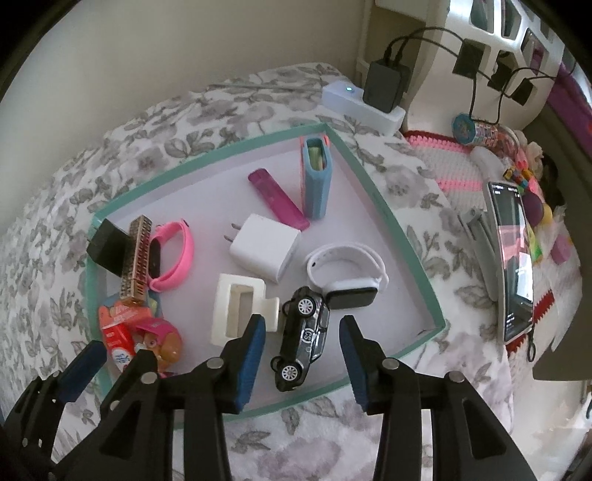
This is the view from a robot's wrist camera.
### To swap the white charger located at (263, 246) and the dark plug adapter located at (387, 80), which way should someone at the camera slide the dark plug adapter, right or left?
Left.

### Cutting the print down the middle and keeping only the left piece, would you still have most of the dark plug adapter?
No.

